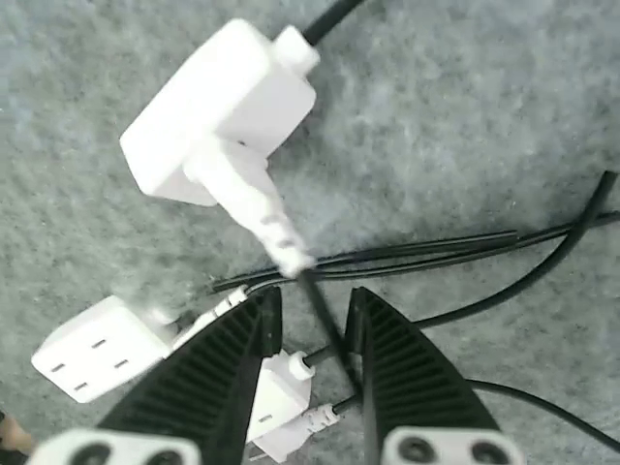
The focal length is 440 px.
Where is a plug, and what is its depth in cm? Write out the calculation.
Location: (107, 344)
Edges: (77, 316), (120, 384)
Apparent size = sqrt((120 - 77)**2 + (384 - 316)**2) = 80 px
Physical size ~ 3.2 cm
Depth = focal length * physical size / apparent size = 440 * 3.2 / 80 = 17.6 cm
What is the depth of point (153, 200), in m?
0.15
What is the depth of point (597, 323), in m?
0.16
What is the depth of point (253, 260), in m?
0.16
